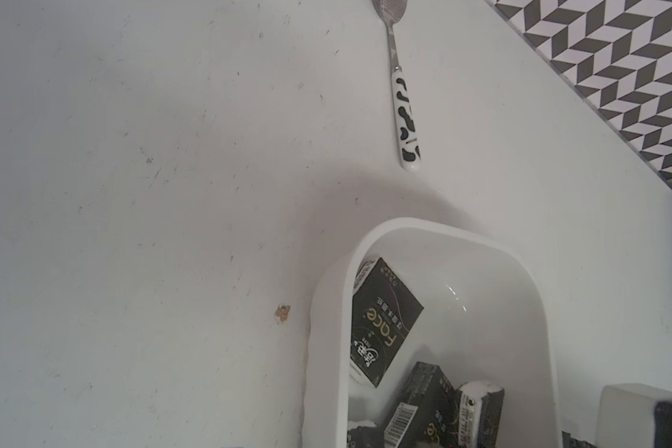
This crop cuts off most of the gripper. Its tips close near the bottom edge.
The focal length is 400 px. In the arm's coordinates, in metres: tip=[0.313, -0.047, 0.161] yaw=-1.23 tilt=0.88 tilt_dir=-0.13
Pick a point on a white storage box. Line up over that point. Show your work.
White storage box: pixel (481, 326)
Going straight down, the gripper lands at: (169, 387)
Gap right in the image: about 0.229 m
Gap up in the image: about 0.035 m
Image right, in the arm's axes = (cos(yaw), sin(yaw)) = (cos(-1.23), sin(-1.23)) = (0.334, -0.942)
Image up, in the arm's axes = (-sin(yaw), cos(yaw)) = (0.942, 0.334)
Move = gap right * image right + gap up * image up = 0.229 * (0.334, -0.942) + 0.035 * (0.942, 0.334) = (0.109, -0.204) m
Goal = tip + move = (0.313, -0.047) + (0.109, -0.204) = (0.422, -0.251) m
Distance to move = sqrt(0.109^2 + (-0.204)^2) = 0.231 m
Already lined up (within 0.02 m)? 0.231 >= 0.02, so no
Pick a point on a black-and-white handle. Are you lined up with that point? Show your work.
Black-and-white handle: pixel (402, 105)
Going straight down, the gripper lands at: (169, 387)
Gap right in the image: about 0.174 m
Gap up in the image: about 0.206 m
Image right, in the arm's axes = (cos(yaw), sin(yaw)) = (cos(-1.23), sin(-1.23)) = (0.334, -0.942)
Image up, in the arm's axes = (-sin(yaw), cos(yaw)) = (0.942, 0.334)
Move = gap right * image right + gap up * image up = 0.174 * (0.334, -0.942) + 0.206 * (0.942, 0.334) = (0.252, -0.095) m
Goal = tip + move = (0.313, -0.047) + (0.252, -0.095) = (0.565, -0.142) m
Distance to move = sqrt(0.252^2 + (-0.095)^2) = 0.269 m
Lined up (within 0.02 m)? 0.269 >= 0.02, so no
